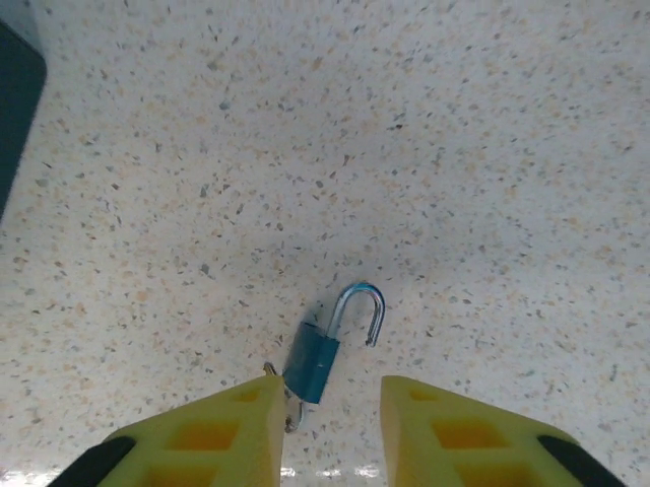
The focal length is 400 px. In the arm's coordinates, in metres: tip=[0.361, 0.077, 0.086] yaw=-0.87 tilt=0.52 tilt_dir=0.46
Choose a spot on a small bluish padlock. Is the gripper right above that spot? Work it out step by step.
Small bluish padlock: at (315, 347)
Where the gripper would land: (309, 343)
Offset right in the image ≈ 0.002 m
Offset up in the image ≈ -0.001 m
Image right, in the arm's axes = (cos(yaw), sin(yaw)) = (cos(-0.87), sin(-0.87)) = (0.645, -0.764)
Image up, in the arm's axes = (-sin(yaw), cos(yaw)) = (0.764, 0.645)
Move = offset right × image right + offset up × image up = 0.002 × (0.645, -0.764) + (-0.001) × (0.764, 0.645) = (0.001, -0.002) m
Goal = tip + move = (0.361, 0.077) + (0.001, -0.002) = (0.362, 0.075) m
Length of the move = √(0.001² + (-0.002)²) = 0.002 m
Lined up (within 0.02 m)? 0.002 < 0.02, so yes
